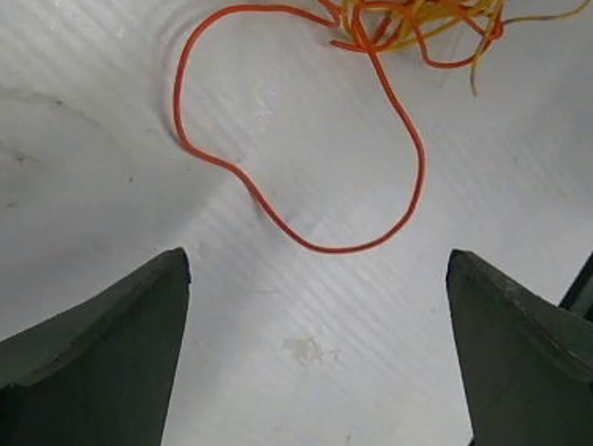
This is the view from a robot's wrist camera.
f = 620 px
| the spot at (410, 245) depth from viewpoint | 9.3 inches |
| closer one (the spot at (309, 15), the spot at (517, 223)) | the spot at (309, 15) |
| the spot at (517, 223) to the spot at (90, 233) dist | 7.1 inches |
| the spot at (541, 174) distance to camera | 10.6 inches |
